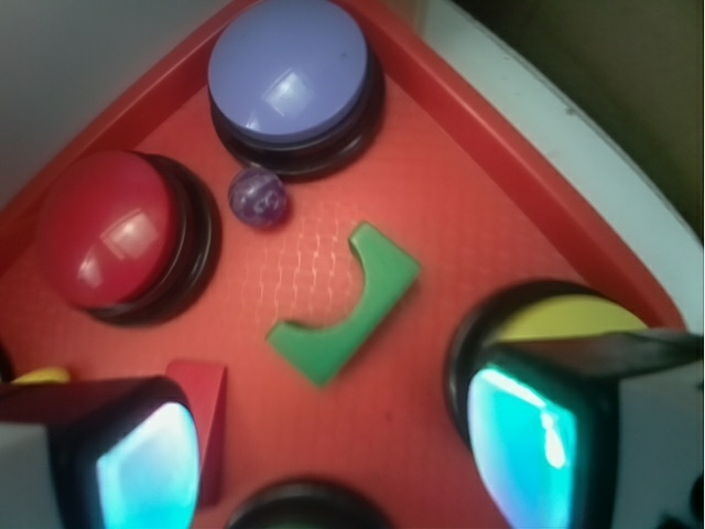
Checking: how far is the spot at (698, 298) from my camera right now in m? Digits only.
0.16
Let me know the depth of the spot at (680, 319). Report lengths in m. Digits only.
0.14
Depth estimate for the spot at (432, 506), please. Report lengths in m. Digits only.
0.15
